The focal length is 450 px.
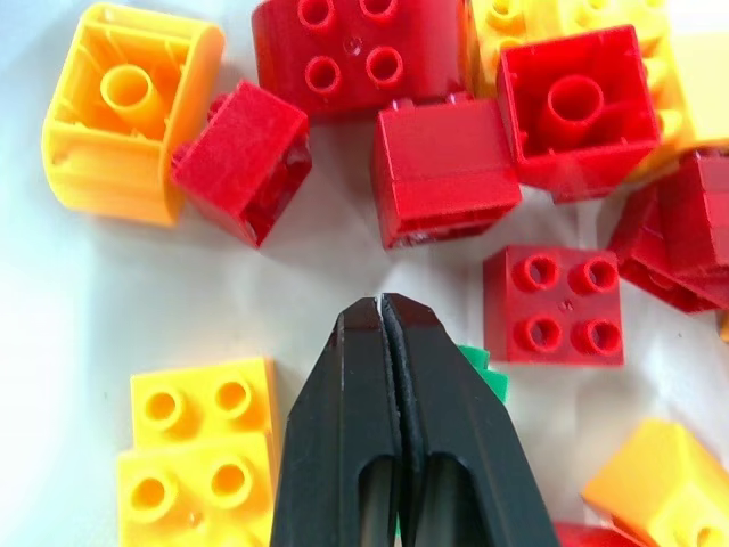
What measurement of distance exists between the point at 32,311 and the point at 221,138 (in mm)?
70

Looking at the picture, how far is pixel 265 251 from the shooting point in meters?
0.121

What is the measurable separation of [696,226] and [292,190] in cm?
9.9

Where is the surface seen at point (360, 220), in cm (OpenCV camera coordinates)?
(0.1, -1.5, 12.5)

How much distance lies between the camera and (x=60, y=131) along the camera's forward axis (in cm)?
9.8

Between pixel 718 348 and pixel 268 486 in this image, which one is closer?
pixel 268 486

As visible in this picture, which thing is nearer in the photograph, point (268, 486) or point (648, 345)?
point (268, 486)

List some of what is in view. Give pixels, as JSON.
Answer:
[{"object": "block", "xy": [484, 369]}]

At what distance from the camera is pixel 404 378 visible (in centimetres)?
7.0

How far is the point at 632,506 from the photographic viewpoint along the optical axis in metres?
0.102

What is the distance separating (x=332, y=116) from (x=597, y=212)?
80 mm

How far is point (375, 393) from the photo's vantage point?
0.213ft

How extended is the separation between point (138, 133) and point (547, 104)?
0.318 feet

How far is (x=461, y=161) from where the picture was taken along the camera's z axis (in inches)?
3.93

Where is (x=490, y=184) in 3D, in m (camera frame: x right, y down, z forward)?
(0.029, -0.020, 0.100)

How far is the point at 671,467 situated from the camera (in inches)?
4.03

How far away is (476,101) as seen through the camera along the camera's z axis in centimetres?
10.2
